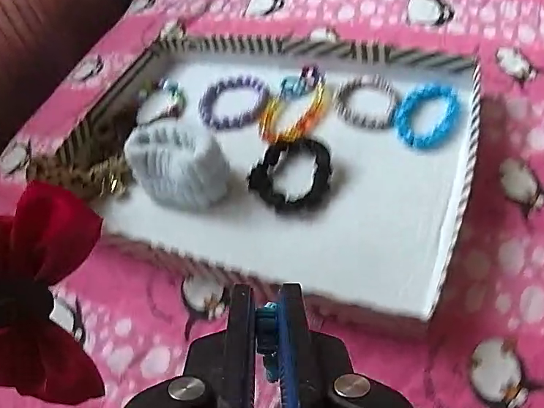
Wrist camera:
(1) If this image had been mistakenly mirrored left-to-right, on which side of the red bow would the black scrunchie appear, left or right?
Solution: Left.
(2) Would it be a mistake to say the red bow is farther from the camera than the black scrunchie?
Solution: Yes.
(3) Drawing a vertical line through the red bow, how many of the black scrunchie and the red bow lie strictly to its left in the picture: one or none?
Solution: None.
